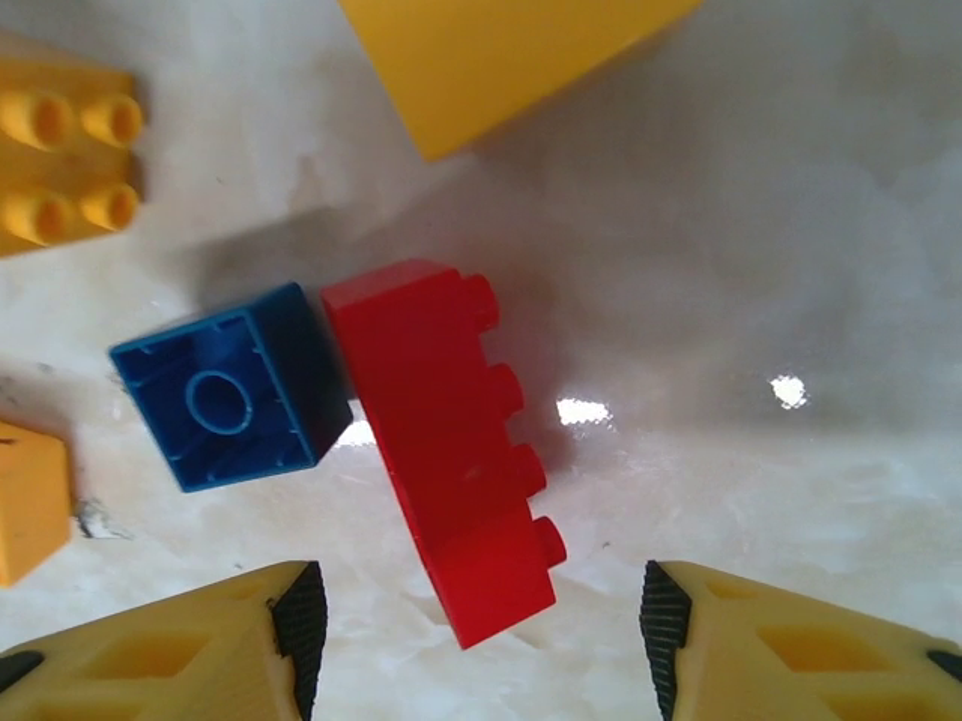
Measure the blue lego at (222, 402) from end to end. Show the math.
Physical size ~ 3.7 cm
Edge pixels: (151, 428), (335, 362)
Size in the image = sqrt((335 - 151)**2 + (428 - 362)**2) = 195 px
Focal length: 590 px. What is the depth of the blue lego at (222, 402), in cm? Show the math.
Distance from the camera = focal length * physical size / size in the image = 590 * 3.7 / 195 = 11.2 cm
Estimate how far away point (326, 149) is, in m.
0.110
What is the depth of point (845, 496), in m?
0.118
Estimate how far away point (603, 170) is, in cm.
10.3
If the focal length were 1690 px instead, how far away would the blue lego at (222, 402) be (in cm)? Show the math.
Distance from the camera = focal length * physical size / size in the image = 1690 * 3.7 / 195 = 32.1 cm
